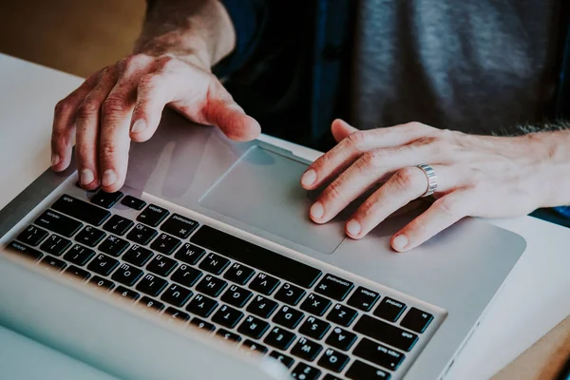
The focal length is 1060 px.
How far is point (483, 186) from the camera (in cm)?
77.0
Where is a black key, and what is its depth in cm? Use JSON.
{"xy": [256, 256], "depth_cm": 71.5}
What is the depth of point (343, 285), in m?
0.696
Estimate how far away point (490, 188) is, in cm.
77.1
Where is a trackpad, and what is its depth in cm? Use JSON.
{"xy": [272, 199], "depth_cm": 76.2}
